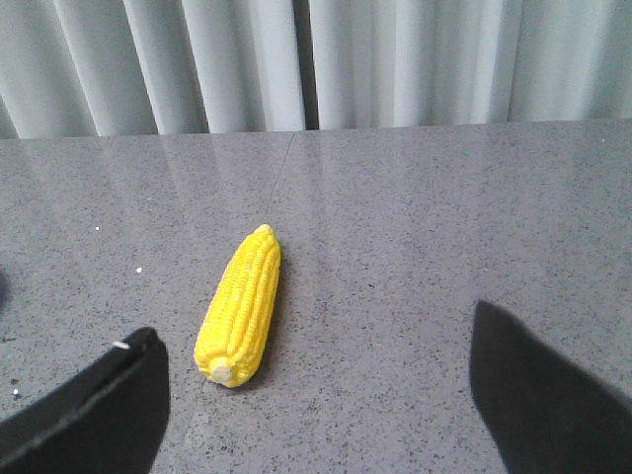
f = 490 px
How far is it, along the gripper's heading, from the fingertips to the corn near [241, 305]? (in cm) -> ~22.2 centimeters
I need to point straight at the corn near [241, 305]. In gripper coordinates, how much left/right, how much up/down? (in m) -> left: 0.058 meters and down: 0.113 meters
